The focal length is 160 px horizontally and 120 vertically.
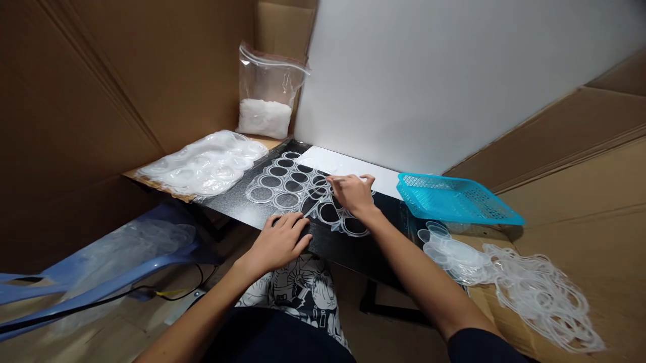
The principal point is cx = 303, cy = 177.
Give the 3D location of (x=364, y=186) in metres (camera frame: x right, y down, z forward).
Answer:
(0.135, 0.026, 0.347)

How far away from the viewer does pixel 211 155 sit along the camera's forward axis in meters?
0.438

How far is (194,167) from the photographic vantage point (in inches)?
16.21

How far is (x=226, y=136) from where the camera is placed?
0.474 meters

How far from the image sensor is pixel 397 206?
475 millimetres

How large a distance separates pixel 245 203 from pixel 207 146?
0.781 feet

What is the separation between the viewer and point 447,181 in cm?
54.9

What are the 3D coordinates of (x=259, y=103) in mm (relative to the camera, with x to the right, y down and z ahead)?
(-144, -325, 511)

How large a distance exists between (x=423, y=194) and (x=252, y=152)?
1.978ft

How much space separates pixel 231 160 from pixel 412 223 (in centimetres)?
55.9

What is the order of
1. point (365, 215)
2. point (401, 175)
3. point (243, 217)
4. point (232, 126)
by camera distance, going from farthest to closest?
point (232, 126) > point (401, 175) > point (243, 217) > point (365, 215)

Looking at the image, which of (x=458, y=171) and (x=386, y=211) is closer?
(x=386, y=211)

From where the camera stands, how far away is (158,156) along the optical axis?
39.6cm

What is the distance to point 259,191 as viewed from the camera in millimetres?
429

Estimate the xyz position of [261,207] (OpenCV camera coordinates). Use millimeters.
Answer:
(-104, 96, 387)

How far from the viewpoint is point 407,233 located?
0.402 metres

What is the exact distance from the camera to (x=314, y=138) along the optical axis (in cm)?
66.3

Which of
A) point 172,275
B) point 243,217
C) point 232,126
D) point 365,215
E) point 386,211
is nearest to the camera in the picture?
point 365,215

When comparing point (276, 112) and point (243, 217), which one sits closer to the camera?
point (243, 217)

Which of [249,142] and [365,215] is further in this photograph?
[249,142]

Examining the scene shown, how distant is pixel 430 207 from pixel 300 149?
514 mm

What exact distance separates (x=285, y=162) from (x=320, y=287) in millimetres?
457

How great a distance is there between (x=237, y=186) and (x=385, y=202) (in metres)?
0.439
